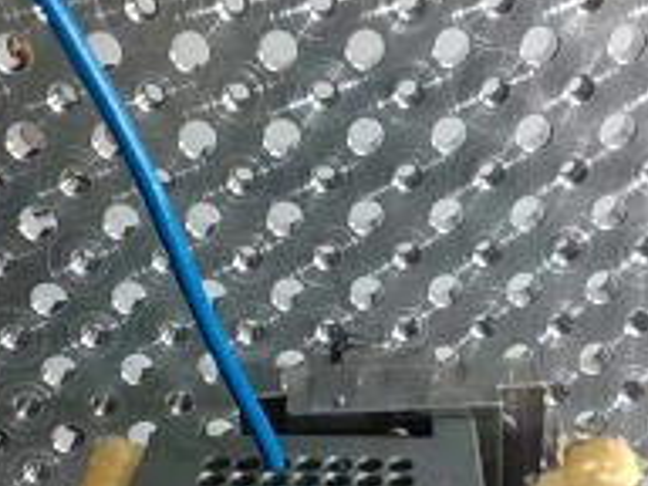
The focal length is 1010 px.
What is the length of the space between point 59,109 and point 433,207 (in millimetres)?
91

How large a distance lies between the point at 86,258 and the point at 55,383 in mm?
36

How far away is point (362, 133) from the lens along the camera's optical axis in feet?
0.798

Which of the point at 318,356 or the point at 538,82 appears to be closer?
the point at 538,82

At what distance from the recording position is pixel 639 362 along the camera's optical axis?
10.37 inches

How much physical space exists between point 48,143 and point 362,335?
9.0cm

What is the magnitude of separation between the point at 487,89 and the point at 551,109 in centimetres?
1.6

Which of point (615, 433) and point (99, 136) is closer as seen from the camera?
point (99, 136)

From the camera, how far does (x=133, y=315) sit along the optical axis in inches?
10.14

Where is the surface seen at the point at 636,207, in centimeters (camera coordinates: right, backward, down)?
(7.7, -25.0, -0.9)

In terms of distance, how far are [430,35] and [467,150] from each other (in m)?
0.028

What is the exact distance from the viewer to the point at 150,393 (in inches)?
10.42

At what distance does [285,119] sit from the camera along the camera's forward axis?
242 mm

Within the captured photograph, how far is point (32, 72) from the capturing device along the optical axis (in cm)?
23.8

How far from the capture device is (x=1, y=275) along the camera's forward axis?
254 millimetres

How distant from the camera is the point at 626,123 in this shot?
0.243 metres

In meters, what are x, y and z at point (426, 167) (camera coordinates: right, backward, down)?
(0.025, -0.246, -0.018)

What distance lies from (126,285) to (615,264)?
0.123 metres

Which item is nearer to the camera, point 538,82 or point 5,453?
point 538,82

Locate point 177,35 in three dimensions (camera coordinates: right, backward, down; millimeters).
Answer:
(-33, -236, -47)

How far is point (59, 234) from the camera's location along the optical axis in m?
0.251
